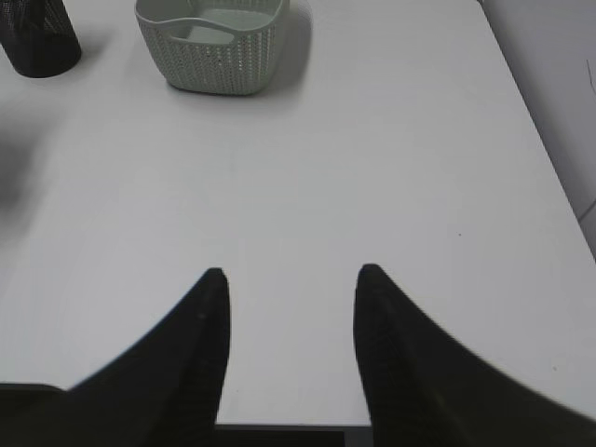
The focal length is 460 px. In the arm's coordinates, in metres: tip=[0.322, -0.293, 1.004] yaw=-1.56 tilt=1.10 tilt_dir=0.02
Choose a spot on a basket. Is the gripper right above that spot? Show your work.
Basket: at (218, 47)
Spot straight below the gripper: below the image
Error right in the image ≈ -0.070 m
Error up in the image ≈ 0.348 m
Image right, in the arm's axes = (cos(yaw), sin(yaw)) = (cos(-1.56), sin(-1.56)) = (0.011, -1.000)
Image up, in the arm's axes = (-sin(yaw), cos(yaw)) = (1.000, 0.011)
Move = error right * image right + error up * image up = -0.070 * (0.011, -1.000) + 0.348 * (1.000, 0.011) = (0.347, 0.074) m
Target = tip + move = (0.322, -0.293) + (0.347, 0.074) = (0.669, -0.219) m
Distance to move = sqrt(0.347^2 + 0.074^2) = 0.355 m
Lined up (within 0.02 m)? 0.355 >= 0.02, so no
